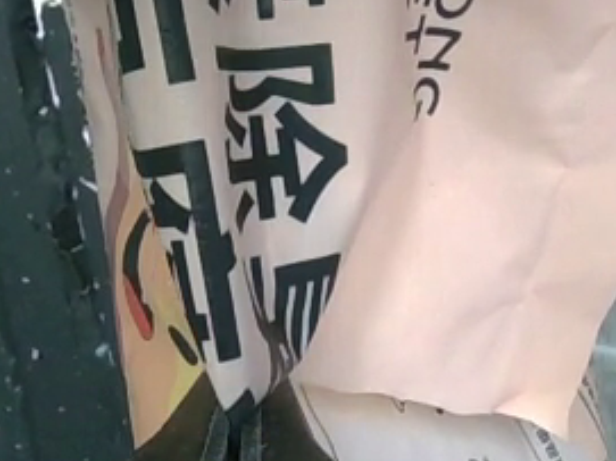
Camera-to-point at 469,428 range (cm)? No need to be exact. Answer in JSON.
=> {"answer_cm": 17}
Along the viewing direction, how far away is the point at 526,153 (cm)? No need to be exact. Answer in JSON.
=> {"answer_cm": 15}
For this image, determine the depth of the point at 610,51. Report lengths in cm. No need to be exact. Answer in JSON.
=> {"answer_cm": 15}
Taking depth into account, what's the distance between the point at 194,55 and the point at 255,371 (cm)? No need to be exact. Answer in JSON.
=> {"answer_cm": 4}
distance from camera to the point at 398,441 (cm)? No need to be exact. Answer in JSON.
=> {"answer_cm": 16}
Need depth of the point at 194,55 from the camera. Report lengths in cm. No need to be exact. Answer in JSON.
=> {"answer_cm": 10}
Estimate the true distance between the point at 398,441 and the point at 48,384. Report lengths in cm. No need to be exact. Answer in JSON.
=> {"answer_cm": 17}
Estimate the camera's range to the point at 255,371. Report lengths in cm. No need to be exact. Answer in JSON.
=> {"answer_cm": 11}
